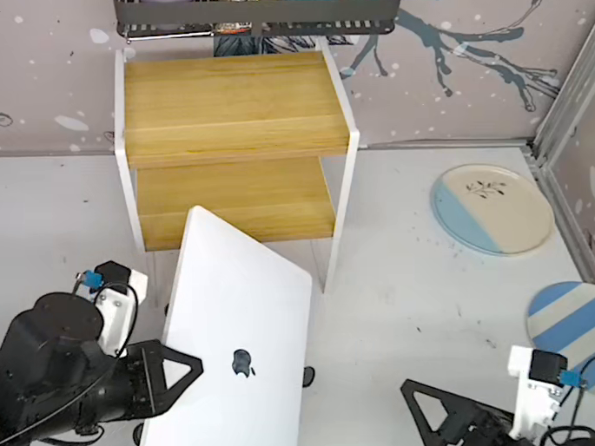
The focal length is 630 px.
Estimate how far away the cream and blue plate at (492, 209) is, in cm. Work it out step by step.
Edge pixels: (433, 209), (552, 209)
True size ≈ 21.5 cm
Size in pixels = 552 − 433 = 119 px
Depth = focal length × true size ÷ size in pixels = 630 × 21.5 ÷ 119 = 113.8 cm
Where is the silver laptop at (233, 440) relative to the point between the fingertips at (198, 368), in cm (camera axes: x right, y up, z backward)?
3.7, -8.5, -2.8
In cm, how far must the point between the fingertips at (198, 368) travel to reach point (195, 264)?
11.0
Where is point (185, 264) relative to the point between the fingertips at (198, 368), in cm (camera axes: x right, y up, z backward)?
-1.5, 10.5, -3.1
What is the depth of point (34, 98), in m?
1.18
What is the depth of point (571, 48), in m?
1.14
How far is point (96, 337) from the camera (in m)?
0.49
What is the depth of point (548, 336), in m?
0.96
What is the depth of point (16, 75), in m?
1.15
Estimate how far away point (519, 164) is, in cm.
122.1
